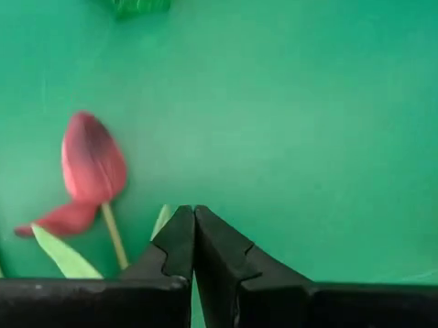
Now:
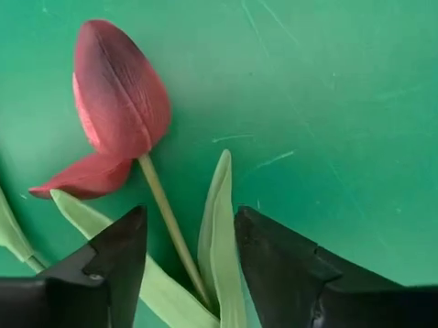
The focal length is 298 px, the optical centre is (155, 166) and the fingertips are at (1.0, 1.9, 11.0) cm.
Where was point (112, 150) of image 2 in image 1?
[85, 197]
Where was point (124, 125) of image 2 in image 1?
[92, 183]
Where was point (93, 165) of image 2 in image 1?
[69, 210]
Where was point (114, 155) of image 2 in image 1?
[86, 201]
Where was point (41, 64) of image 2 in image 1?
[34, 137]
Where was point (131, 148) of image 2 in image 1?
[98, 197]
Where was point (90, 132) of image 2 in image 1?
[70, 185]
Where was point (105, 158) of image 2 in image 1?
[79, 204]
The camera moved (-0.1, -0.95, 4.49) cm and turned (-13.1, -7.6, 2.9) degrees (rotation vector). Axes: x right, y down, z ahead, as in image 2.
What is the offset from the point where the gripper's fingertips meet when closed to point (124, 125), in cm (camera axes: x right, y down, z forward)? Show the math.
Same point in image 1: (92, 183)
Lens distortion: small
Without the rotation = (92, 183) rotated by (13.1, 7.6, -2.9) degrees = (131, 117)
Disparity in y = 117 - 125 = -8 px, too small to triangulate
Depth by eye: about 9.0 cm
Right of the camera = (x - centre x) * depth / focal length = (124 - 155) * 9.0 / 298 = -0.9 cm
Down from the camera = (y - centre y) * depth / focal length = (125 - 166) * 9.0 / 298 = -1.2 cm
Offset = (right, down, depth) - fingertips = (-0.9, -1.2, 9.0) - (1.0, 1.9, 11.0) = (-1.9, -3.1, -2.0) cm
Between the fingers? no
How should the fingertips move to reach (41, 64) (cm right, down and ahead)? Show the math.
Same point in image 1: (34, 137)
Lens distortion: small
Without the rotation = (34, 137) rotated by (13.1, 7.6, -2.9) degrees = (71, 74)
Disparity in x = 71 - 41 = 30 px
Pixels from centre = 71 - 155 = -84 px
Depth = (focal length * move right - pixels from centre * move ahead) / disparity = (298 * (-0.1) - (-84) * 4.49) / 30 = (-29.8 - (-377.16)) / 30 = 347.36 / 30 = 11.6 cm
Right of the camera = (x - centre x) * depth / focal length = (41 - 155) * 11.6 / 298 = -4.4 cm
Down from the camera = (y - centre y) * depth / focal length = (64 - 166) * 11.6 / 298 = -4.0 cm
Offset = (right, down, depth) - fingertips = (-4.4, -4.0, 11.6) - (1.0, 1.9, 11.0) = (-5.4, -5.9, 0.6) cm
Between the fingers? no
